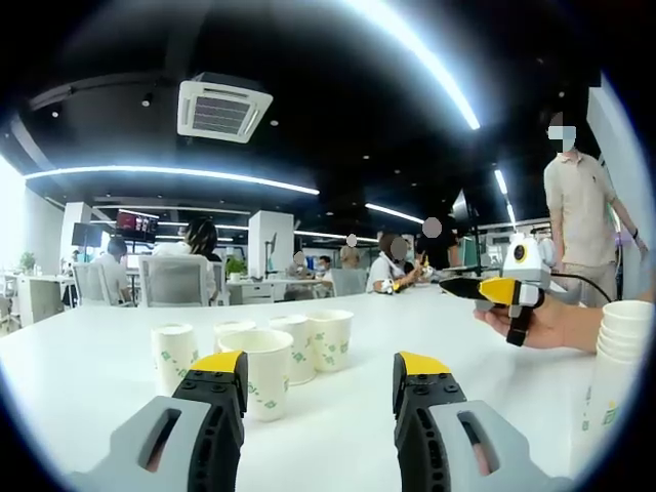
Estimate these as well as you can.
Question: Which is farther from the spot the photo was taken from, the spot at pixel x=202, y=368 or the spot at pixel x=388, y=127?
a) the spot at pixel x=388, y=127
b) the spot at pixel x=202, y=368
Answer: a

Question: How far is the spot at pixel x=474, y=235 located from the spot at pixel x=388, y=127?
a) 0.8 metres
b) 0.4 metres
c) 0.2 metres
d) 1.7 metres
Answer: d

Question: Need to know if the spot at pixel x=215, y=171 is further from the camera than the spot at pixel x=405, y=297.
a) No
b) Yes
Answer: b

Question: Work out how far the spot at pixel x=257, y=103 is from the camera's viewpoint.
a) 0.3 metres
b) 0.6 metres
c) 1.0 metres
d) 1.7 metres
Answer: d

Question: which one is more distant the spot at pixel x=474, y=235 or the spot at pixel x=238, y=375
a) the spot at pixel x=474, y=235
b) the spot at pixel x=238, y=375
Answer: a

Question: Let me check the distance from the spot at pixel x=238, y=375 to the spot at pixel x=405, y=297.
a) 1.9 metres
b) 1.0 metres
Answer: b

